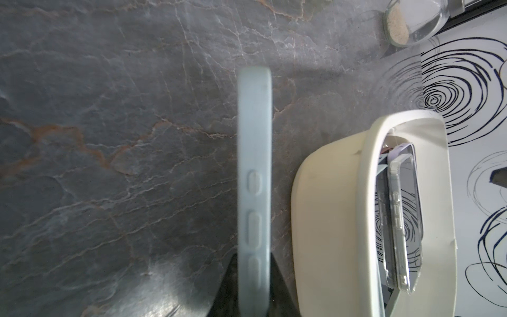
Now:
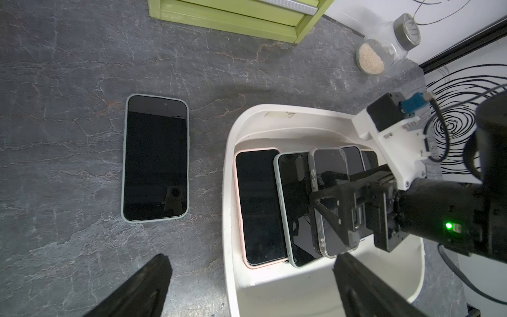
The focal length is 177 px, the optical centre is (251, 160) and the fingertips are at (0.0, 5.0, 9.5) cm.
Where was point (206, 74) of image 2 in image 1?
[241, 42]
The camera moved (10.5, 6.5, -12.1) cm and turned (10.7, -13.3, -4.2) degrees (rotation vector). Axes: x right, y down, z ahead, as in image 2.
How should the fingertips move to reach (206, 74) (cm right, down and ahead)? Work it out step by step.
In image 1: (241, 42)
Lens distortion: small
Corrected for the turn = (241, 42) rotated by (-10.7, 13.3, 4.2) degrees = (288, 84)
Parallax in x = 288 − 206 = 82 px
Pixels from centre = 288 − 251 = 37 px
Depth = (focal length × move right − pixels from centre × move ahead) ÷ parallax = (177 × 10.5 − 37 × (-12.1)) ÷ 82 = (1858.5 − (-447.7)) ÷ 82 = 2306.2 ÷ 82 = 28.1 cm
Right of the camera ≈ -7.1 cm
Down from the camera ≈ -12.9 cm
Offset = (right, down, depth) − fingertips = (-7.1, -12.9, 28.1) − (0.0, 5.0, 9.5) = (-7.1, -17.9, 18.6) cm
If I closed now, would that point be between the fingertips? no
